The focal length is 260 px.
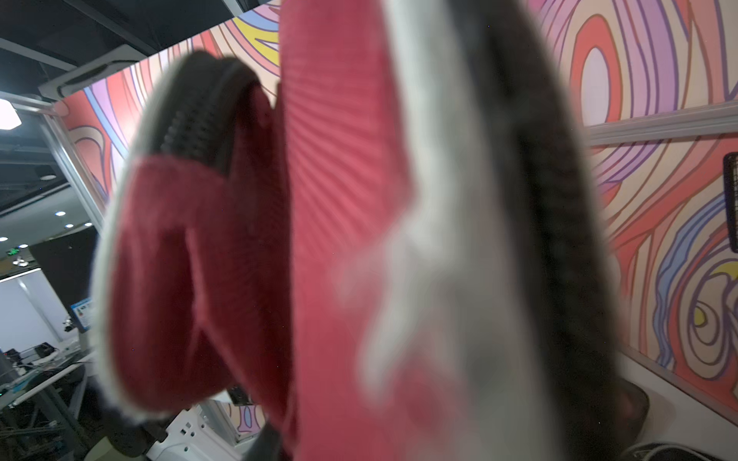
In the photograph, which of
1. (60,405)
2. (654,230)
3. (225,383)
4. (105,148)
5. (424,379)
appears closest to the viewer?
(424,379)

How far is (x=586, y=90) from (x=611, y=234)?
0.283 metres

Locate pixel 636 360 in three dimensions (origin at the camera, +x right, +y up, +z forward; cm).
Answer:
(59.2, -25.7, 54.5)

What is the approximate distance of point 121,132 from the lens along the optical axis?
0.628 metres

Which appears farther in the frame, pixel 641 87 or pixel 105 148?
pixel 105 148

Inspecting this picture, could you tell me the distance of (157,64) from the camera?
590 mm

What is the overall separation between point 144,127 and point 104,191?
845 mm

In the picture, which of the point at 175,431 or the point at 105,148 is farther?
the point at 105,148

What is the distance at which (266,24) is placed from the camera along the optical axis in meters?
0.577

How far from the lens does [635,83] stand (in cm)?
41.4

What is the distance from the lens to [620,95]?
438 millimetres

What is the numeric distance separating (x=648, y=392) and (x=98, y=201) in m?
1.273

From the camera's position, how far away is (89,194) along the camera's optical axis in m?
0.654

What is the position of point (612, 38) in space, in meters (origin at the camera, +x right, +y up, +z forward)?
(0.420, 0.291, 0.422)

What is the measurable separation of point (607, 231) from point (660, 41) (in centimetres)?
33.0

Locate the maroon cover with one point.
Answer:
(340,199)

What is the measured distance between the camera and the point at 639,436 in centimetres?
42.4

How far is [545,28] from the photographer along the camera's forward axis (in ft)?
1.698
